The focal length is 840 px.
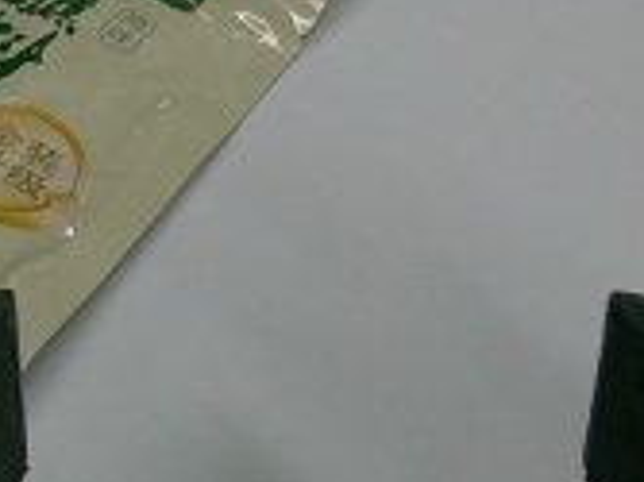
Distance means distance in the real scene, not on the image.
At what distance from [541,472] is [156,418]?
0.073 m

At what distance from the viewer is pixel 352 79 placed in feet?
0.701

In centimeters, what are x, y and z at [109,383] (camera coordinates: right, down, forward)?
(-3.9, 2.6, 14.9)

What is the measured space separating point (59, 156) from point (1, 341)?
0.086 metres

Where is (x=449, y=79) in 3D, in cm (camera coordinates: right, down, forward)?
(3.2, -4.1, 22.2)

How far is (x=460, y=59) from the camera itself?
227 millimetres

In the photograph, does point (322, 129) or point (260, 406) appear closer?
point (260, 406)

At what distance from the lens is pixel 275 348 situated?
162 millimetres

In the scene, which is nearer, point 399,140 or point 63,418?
point 63,418

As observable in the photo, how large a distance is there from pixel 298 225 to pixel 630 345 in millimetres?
96

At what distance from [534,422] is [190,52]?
4.48 inches

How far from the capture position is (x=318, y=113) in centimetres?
20.3

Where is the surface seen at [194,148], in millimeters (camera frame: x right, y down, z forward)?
(-28, -20, 184)

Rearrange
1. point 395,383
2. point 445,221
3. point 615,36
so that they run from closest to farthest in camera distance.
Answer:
point 395,383
point 445,221
point 615,36

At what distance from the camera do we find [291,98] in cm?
20.4

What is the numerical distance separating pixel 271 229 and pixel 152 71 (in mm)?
48

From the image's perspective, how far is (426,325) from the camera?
6.86 inches

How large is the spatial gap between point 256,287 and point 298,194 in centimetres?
2.7

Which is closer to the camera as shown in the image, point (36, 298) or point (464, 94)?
point (36, 298)

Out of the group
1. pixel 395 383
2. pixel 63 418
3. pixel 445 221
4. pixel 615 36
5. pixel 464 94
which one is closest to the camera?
pixel 63 418

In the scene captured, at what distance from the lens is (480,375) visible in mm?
170

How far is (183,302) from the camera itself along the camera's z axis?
0.163 metres

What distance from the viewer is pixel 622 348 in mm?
96
